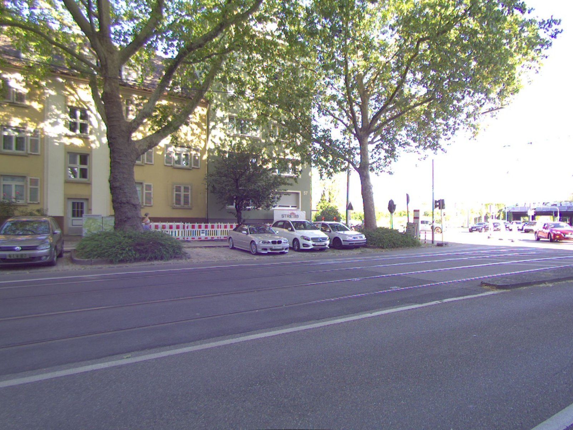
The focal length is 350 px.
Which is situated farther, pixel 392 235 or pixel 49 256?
pixel 392 235

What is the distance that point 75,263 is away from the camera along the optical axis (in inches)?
466

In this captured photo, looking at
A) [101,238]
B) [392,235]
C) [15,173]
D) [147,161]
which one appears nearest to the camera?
[101,238]

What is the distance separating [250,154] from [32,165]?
1403cm

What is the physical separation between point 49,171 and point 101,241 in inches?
525

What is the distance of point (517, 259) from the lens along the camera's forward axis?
493 inches

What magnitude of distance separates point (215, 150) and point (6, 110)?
13.0 metres

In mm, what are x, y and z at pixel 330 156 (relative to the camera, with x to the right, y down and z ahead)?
(2535, -3228, 20138)

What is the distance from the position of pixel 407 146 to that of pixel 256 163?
13.2 metres

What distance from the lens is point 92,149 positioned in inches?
943

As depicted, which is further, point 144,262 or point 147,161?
point 147,161

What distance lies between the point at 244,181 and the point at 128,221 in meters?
10.6

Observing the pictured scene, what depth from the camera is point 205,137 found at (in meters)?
28.2

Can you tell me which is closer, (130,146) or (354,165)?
(130,146)

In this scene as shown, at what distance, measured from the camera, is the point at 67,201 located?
77.0 feet

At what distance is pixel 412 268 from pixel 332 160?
432 inches

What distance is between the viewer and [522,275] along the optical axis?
8214 millimetres

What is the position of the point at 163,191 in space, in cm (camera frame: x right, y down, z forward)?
(-913, -166, 2654)

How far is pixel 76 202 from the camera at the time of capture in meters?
23.7

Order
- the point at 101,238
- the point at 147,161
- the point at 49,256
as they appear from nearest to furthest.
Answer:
the point at 49,256, the point at 101,238, the point at 147,161

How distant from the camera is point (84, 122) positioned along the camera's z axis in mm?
23909

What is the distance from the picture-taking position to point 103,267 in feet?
34.6

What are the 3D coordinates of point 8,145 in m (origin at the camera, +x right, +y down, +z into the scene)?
(-17.10, -4.11, 22.17)
